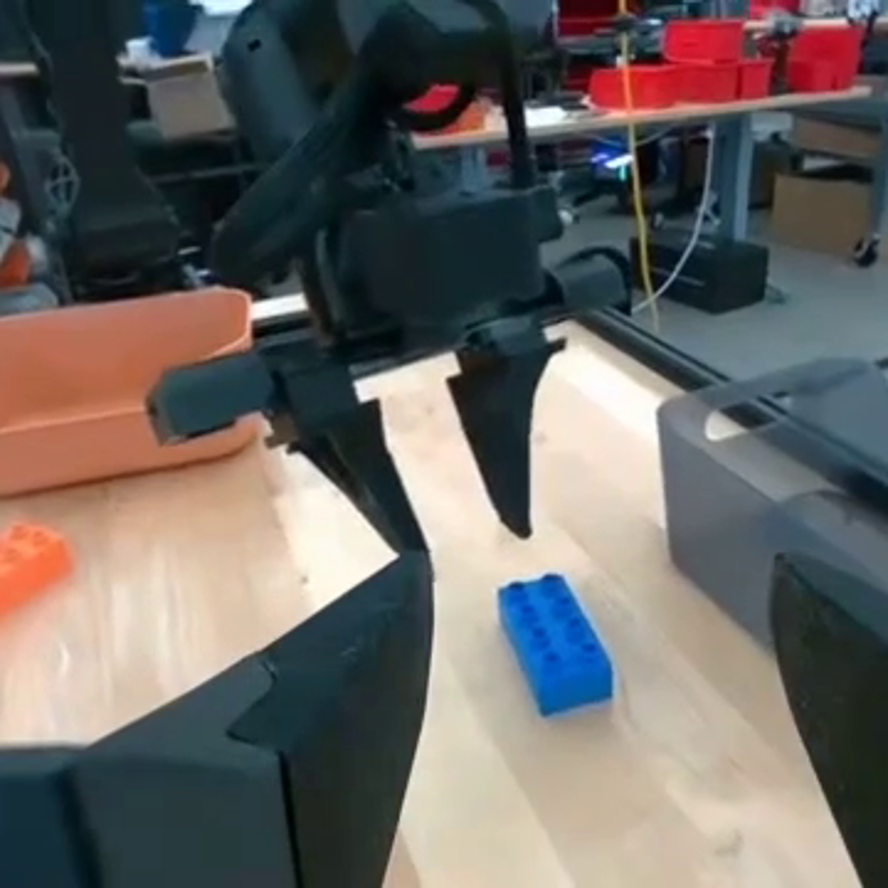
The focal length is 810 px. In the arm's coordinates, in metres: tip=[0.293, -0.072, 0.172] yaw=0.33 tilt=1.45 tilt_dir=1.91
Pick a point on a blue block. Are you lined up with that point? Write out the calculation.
Blue block: at (553, 640)
Going straight down, the gripper lands: below the picture
Error right in the picture ~ -0.010 m
Error up in the picture ~ 0.176 m
Picture right, in the arm's axes = (cos(yaw), sin(yaw)) = (cos(0.33), sin(0.33)) = (0.946, 0.324)
Picture up, in the arm's axes = (-sin(yaw), cos(yaw)) = (-0.324, 0.946)
Move = error right * picture right + error up * picture up = -0.010 * (0.946, 0.324) + 0.176 * (-0.324, 0.946) = (-0.066, 0.163) m
Target = tip + move = (0.293, -0.072) + (-0.066, 0.163) = (0.227, 0.091) m
Length of the move = sqrt((-0.066)**2 + 0.163**2) = 0.176 m
Lined up (within 0.02 m)? 0.176 >= 0.02, so no
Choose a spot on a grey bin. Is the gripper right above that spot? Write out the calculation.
Grey bin: at (751, 492)
Going straight down, the gripper lands: below the picture
Error right in the picture ~ 0.074 m
Error up in the picture ~ 0.190 m
Picture right, in the arm's axes = (cos(yaw), sin(yaw)) = (cos(0.33), sin(0.33)) = (0.946, 0.324)
Picture up, in the arm's axes = (-sin(yaw), cos(yaw)) = (-0.324, 0.946)
Move = error right * picture right + error up * picture up = 0.074 * (0.946, 0.324) + 0.190 * (-0.324, 0.946) = (0.008, 0.204) m
Target = tip + move = (0.293, -0.072) + (0.008, 0.204) = (0.301, 0.132) m
Length of the move = sqrt(0.008**2 + 0.204**2) = 0.204 m
Lined up (within 0.02 m)? 0.204 >= 0.02, so no
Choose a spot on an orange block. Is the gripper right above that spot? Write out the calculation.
Orange block: at (20, 563)
Going straight down, the gripper lands: below the picture
Error right in the picture ~ -0.280 m
Error up in the picture ~ 0.247 m
Picture right, in the arm's axes = (cos(yaw), sin(yaw)) = (cos(0.33), sin(0.33)) = (0.946, 0.324)
Picture up, in the arm's axes = (-sin(yaw), cos(yaw)) = (-0.324, 0.946)
Move = error right * picture right + error up * picture up = -0.280 * (0.946, 0.324) + 0.247 * (-0.324, 0.946) = (-0.345, 0.143) m
Target = tip + move = (0.293, -0.072) + (-0.345, 0.143) = (-0.052, 0.071) m
Length of the move = sqrt((-0.345)**2 + 0.143**2) = 0.373 m
Lined up (within 0.02 m)? 0.373 >= 0.02, so no
